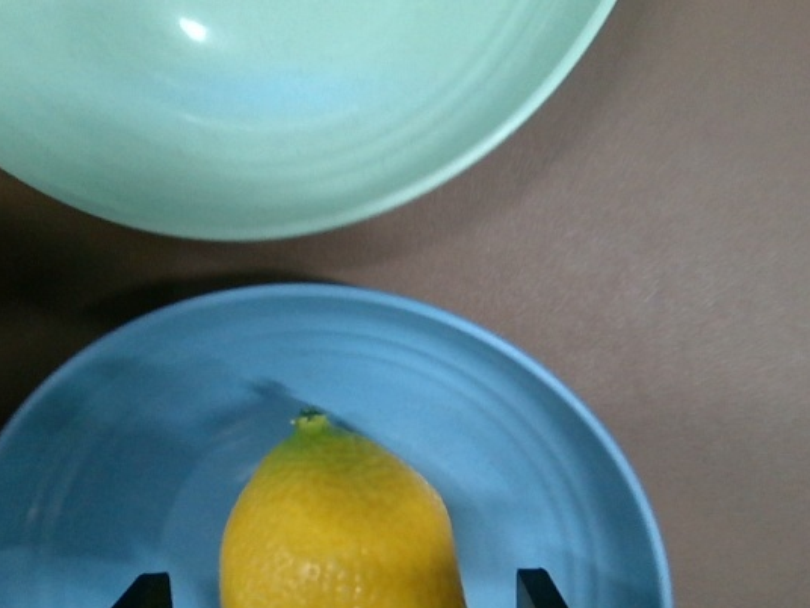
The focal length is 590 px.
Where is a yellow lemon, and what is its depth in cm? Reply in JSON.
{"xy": [348, 583], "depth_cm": 12.2}
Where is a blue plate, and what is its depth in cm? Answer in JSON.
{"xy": [94, 483], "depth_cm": 15.9}
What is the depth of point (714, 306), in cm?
16.5
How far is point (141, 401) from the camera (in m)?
0.16
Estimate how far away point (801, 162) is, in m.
0.16
